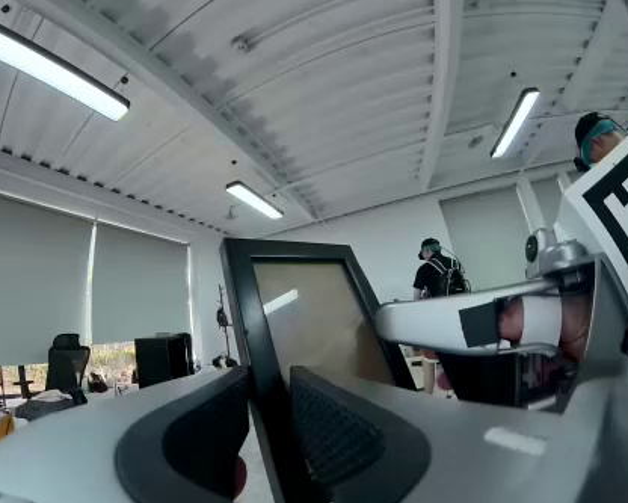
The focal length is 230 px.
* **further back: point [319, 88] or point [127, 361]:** point [127, 361]
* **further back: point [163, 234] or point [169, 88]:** point [163, 234]
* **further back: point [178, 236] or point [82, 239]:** point [178, 236]
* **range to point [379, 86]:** 1.7 metres
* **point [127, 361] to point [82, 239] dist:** 1.6 metres
